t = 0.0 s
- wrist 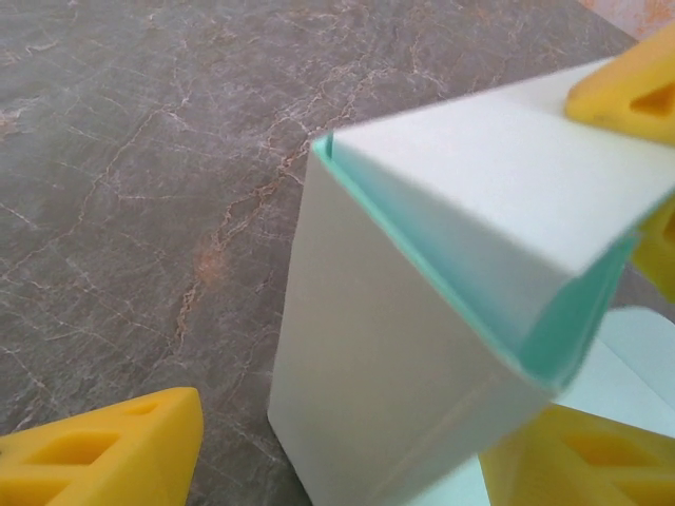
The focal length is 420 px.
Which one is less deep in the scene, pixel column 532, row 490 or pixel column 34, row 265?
Pixel column 532, row 490.
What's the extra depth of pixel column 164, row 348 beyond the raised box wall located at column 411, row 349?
Around 7.8 cm.
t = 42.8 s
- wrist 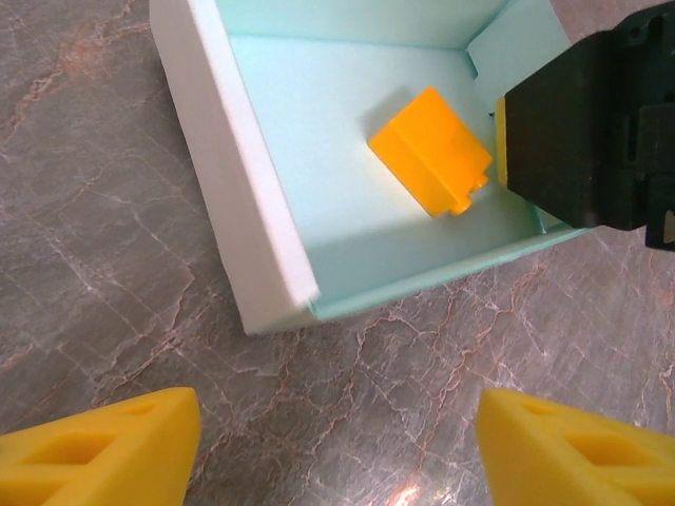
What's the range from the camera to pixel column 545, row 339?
Around 17.5 cm.
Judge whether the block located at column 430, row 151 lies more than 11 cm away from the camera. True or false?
True.
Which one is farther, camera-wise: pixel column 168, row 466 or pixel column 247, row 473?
Pixel column 247, row 473.
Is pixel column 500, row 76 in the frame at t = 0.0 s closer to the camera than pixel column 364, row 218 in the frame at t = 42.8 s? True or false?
False.
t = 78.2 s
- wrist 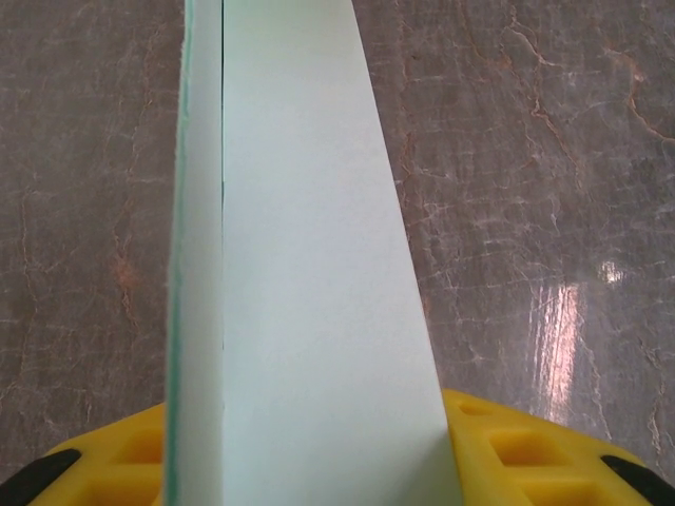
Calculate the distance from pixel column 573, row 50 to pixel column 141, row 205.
Around 31.4 cm.
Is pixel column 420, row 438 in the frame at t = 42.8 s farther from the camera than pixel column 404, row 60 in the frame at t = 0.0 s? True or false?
False.
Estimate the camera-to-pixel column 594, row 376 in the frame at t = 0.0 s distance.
Around 17.8 cm.
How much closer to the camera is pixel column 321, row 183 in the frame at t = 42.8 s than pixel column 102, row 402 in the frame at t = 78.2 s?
6.7 cm.
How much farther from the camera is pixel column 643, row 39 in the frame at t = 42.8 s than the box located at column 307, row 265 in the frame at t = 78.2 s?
3.4 cm.
